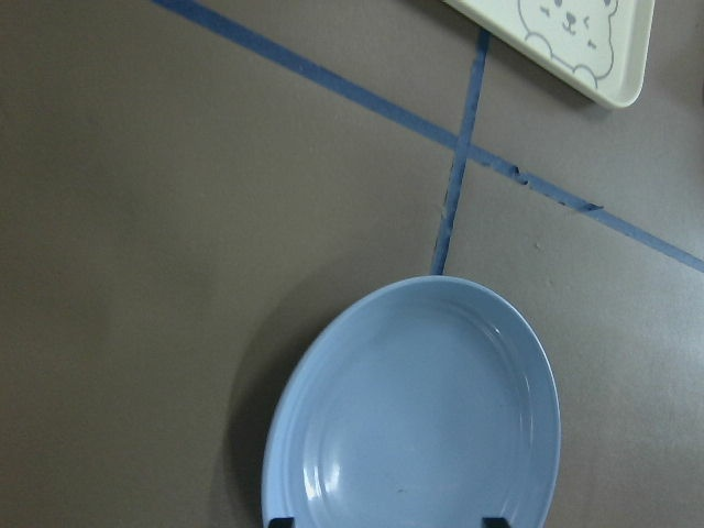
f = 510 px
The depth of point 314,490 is 26.7 cm.
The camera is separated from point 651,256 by 41.9 cm.
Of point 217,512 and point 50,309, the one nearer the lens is point 50,309.
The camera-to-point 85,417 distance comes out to 22.1 cm.
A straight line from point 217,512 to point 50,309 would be 12.3 cm long.
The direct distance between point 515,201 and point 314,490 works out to 22.0 cm.
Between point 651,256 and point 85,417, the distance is 41.8 cm.
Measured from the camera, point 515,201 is 34.5 cm away.
